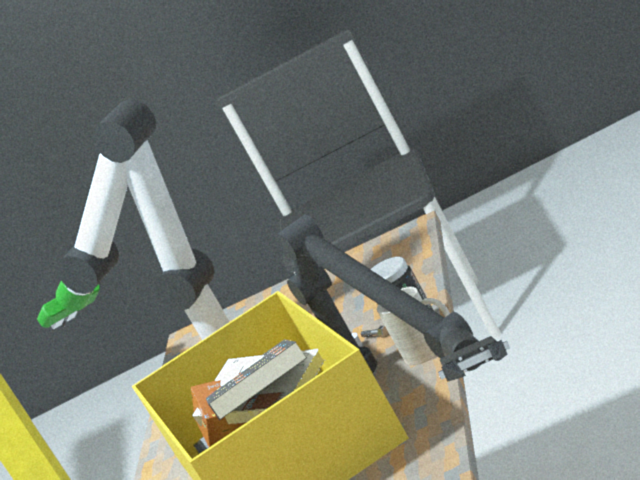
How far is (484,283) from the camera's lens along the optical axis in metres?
4.454

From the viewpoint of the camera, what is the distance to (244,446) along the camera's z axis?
2.249m

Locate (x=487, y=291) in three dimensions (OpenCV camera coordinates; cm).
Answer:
(48.3, 14.8, 439.7)

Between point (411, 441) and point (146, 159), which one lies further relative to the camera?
point (146, 159)

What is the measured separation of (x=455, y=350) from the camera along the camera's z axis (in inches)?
86.50

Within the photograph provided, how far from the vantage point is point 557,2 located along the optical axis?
4890mm

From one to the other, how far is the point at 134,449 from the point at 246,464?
8.031ft

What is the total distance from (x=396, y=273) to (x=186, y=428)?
0.453 metres

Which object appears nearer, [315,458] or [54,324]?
[315,458]

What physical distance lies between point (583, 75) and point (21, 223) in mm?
1909

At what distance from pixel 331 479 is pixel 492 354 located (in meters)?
0.339

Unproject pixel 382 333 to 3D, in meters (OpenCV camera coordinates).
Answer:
(0.110, 0.165, 2.686)

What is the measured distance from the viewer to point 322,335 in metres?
2.472

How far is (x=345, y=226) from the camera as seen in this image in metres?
4.044

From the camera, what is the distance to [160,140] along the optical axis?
4.968 metres

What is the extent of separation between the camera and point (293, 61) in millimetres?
4221

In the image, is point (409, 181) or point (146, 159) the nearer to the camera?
point (146, 159)
